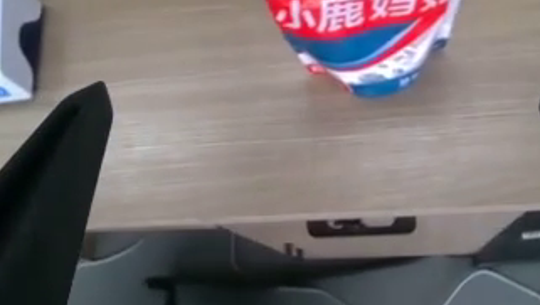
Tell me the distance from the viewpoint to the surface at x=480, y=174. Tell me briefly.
Somewhere near 43.8 centimeters.
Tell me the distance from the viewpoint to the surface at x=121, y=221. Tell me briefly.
Somewhere near 49.2 centimeters.
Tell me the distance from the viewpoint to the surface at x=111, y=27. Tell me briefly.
Somewhere near 55.4 centimeters.
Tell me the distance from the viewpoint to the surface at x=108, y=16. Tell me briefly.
Somewhere near 56.0 centimeters.
